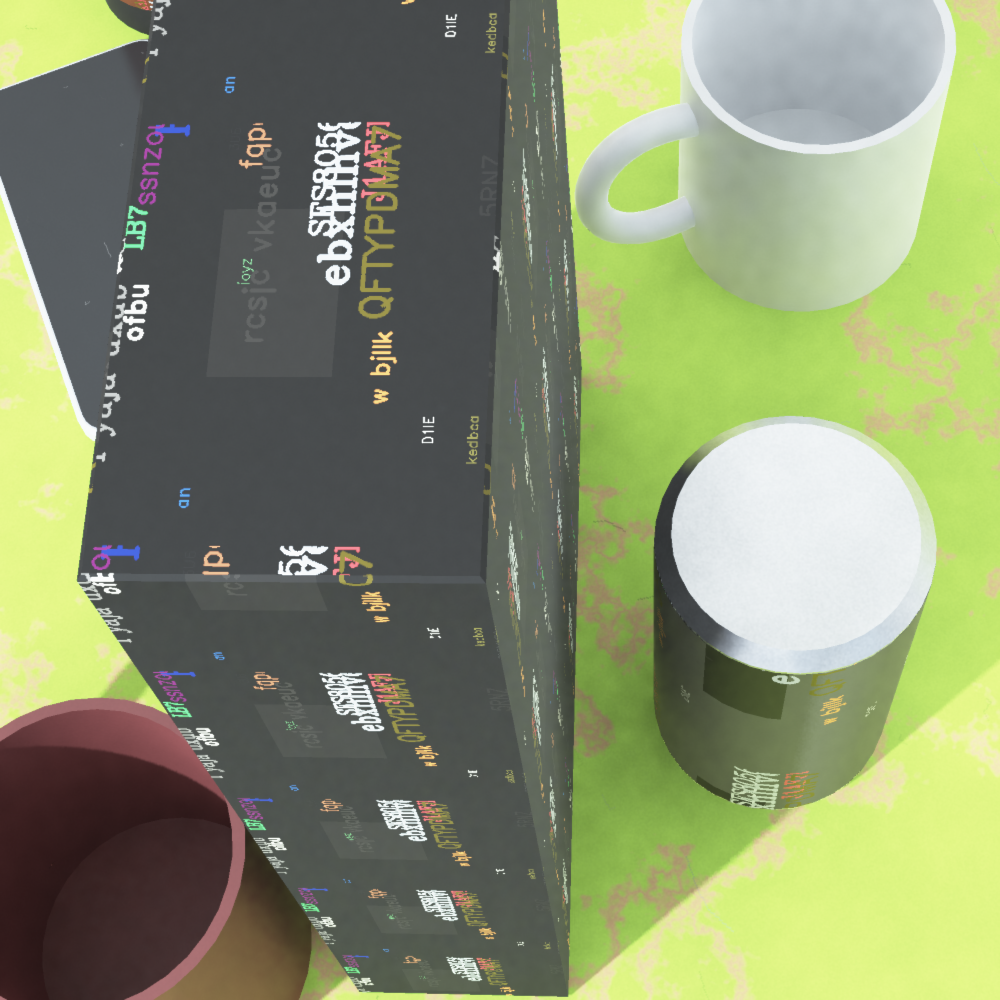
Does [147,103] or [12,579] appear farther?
[12,579]

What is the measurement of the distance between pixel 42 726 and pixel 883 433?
271 millimetres

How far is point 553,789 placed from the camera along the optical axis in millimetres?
464

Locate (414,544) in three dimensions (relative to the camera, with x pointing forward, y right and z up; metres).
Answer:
(0.279, -0.012, -0.006)

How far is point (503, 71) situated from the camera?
312 mm

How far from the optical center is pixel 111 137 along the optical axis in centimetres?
66.9

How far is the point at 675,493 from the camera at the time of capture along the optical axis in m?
0.477

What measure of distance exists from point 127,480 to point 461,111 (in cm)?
7.7

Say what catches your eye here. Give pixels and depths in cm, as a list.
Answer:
- box (358,463): 28.5 cm
- can (785,607): 46.2 cm

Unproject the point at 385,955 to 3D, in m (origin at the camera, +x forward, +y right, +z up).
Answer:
(0.507, -0.029, -0.115)

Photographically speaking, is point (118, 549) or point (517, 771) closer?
point (118, 549)

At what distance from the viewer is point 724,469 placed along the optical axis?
47.8cm

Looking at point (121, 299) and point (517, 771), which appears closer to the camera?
point (121, 299)

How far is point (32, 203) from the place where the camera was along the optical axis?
660mm

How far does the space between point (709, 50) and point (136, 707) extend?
0.883 feet

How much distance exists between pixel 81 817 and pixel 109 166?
229 mm

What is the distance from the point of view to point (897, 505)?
1.545ft

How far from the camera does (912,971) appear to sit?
54.6 centimetres
